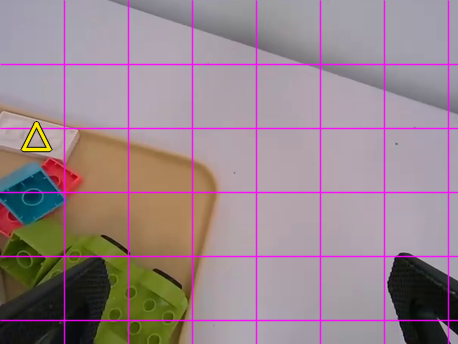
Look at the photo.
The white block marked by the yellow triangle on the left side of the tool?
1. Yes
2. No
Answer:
1.
